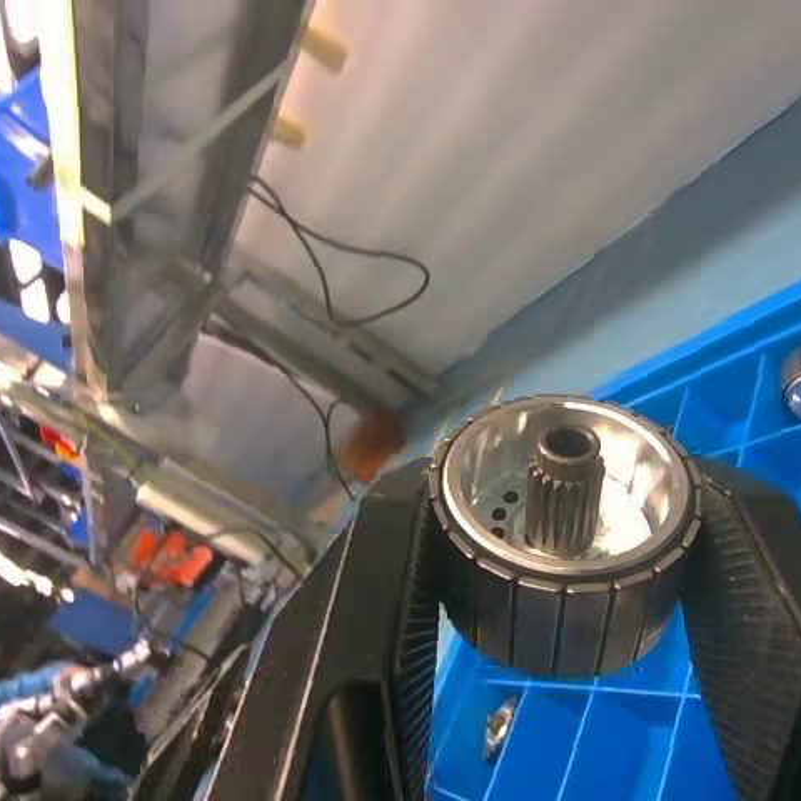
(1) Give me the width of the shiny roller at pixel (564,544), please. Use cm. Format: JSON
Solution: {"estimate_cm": 3.0}
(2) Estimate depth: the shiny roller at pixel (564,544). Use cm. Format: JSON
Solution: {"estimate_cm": 8.1}
